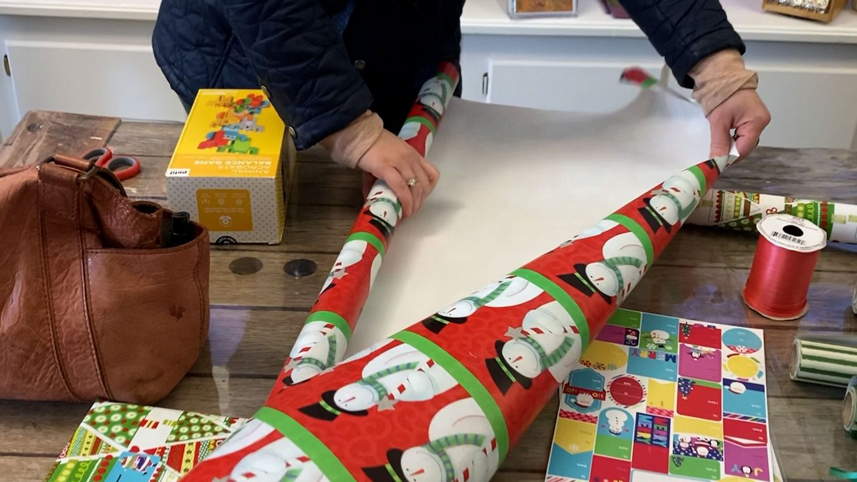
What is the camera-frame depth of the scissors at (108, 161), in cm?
122.5
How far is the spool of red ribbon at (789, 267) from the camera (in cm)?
94.0
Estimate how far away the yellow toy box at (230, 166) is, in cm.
103.8
